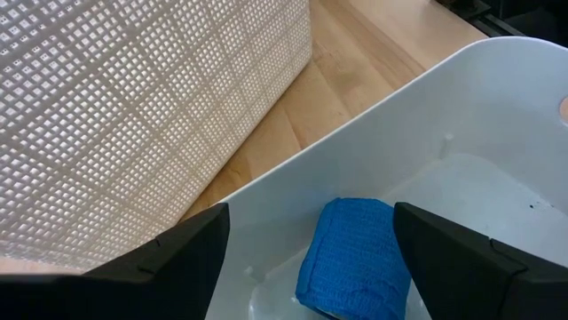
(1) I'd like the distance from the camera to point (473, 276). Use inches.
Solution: 2.6 inches
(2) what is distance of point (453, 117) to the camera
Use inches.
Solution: 6.6 inches
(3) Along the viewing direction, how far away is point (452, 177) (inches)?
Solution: 7.2 inches
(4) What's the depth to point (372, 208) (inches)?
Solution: 5.5 inches
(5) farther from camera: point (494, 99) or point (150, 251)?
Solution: point (494, 99)
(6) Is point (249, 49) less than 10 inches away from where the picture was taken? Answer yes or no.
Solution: yes
